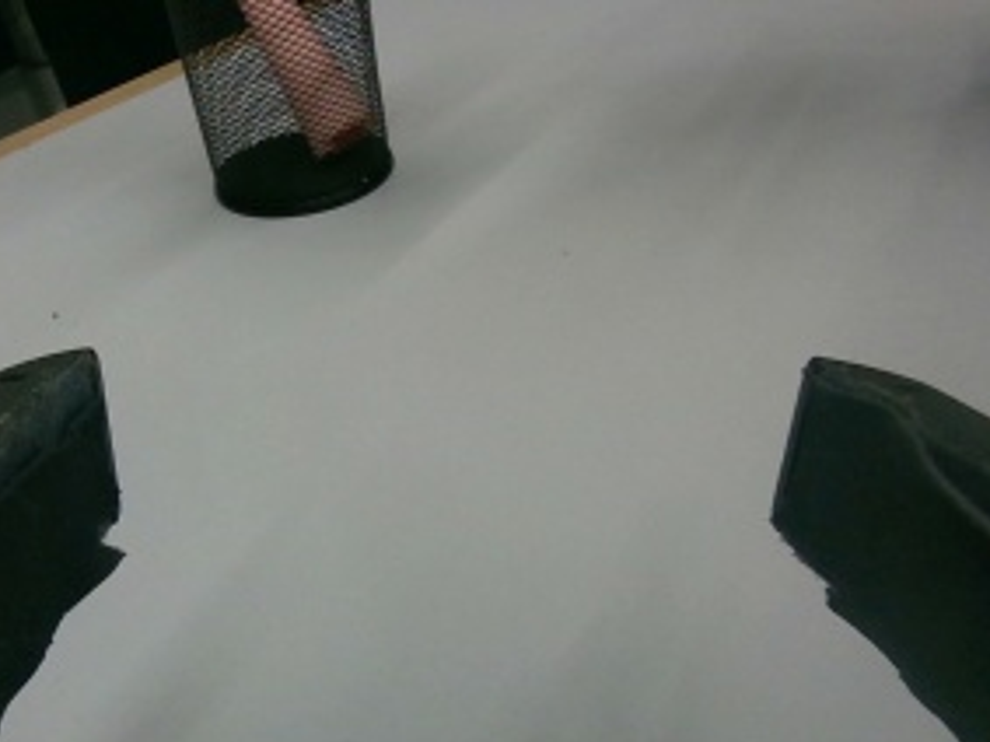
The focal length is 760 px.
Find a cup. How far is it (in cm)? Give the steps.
Pixel: (288, 106)
Edge pixels: (198, 113), (378, 88)
Size in the image = sqrt((378 - 198)**2 + (113 - 88)**2) = 182 px
Real size ~ 7.6 cm
Depth = focal length * real size / size in the image = 760 * 7.6 / 182 = 31.7 cm
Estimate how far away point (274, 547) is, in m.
0.187
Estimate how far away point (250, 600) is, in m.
0.176
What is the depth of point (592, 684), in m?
0.149
